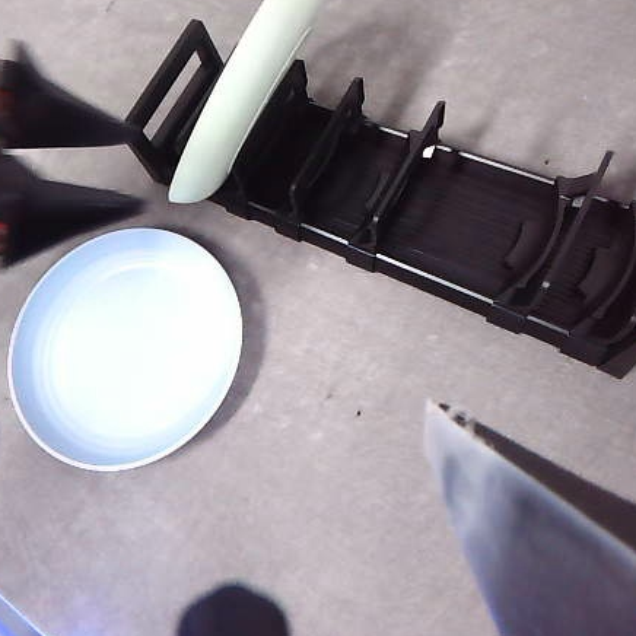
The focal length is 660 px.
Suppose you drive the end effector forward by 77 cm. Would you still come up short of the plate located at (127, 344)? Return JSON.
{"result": false}
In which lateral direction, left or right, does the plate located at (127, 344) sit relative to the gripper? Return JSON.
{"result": "left"}
